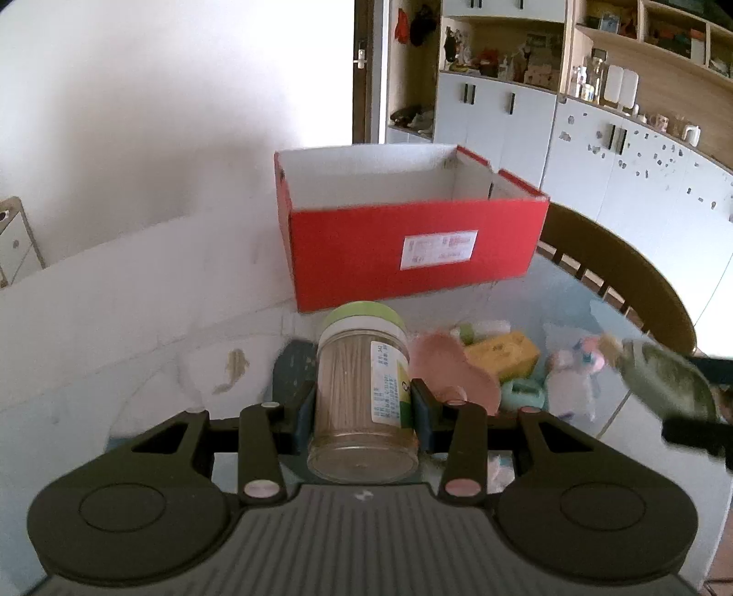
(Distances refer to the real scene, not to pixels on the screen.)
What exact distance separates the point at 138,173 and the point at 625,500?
3.977ft

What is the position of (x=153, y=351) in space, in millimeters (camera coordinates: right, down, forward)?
(-189, 43, 266)

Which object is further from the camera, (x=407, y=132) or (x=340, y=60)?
(x=407, y=132)

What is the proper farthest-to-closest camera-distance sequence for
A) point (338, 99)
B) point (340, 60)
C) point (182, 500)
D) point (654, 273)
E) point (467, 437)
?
point (338, 99) > point (340, 60) > point (654, 273) > point (467, 437) > point (182, 500)

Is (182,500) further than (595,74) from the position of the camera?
No

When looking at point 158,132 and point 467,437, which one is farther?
point 158,132

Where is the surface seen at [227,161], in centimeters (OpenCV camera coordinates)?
(-45.6, -48.3, 102.4)

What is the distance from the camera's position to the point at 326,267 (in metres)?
0.287

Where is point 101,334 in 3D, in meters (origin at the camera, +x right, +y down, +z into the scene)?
(-0.270, 0.032, 0.278)

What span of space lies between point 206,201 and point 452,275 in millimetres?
1016

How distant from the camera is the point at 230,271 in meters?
0.364

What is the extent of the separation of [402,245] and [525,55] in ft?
7.551

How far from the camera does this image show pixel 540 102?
1478mm

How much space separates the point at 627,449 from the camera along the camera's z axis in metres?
0.193

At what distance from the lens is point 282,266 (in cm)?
37.4

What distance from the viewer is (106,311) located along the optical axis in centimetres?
30.5

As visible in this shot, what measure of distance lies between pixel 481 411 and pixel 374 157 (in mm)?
413

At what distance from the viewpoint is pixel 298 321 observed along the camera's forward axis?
30.4cm

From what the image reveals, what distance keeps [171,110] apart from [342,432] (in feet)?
3.680

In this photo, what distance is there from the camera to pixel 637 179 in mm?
1188

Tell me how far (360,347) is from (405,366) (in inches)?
0.72

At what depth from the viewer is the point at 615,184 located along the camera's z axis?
1305mm

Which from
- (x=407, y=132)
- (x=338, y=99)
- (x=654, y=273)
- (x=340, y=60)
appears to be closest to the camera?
(x=654, y=273)
